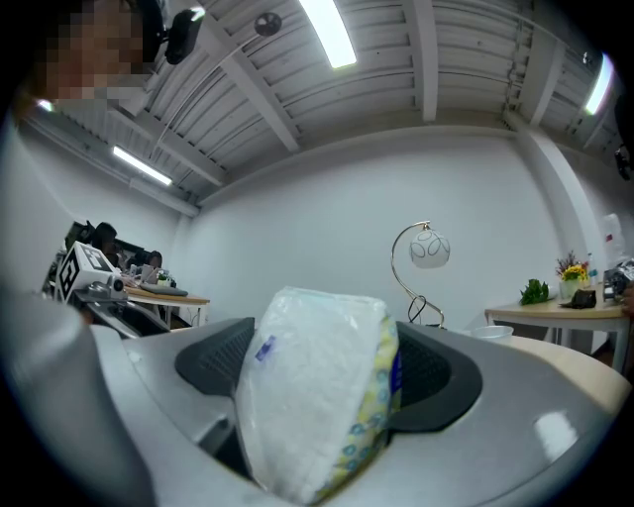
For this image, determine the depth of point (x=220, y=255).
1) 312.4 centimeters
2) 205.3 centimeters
2)
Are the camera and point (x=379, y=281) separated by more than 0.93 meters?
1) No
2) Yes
2)
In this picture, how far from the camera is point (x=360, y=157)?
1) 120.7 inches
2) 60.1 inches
2)
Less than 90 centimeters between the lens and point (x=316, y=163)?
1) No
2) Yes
1)
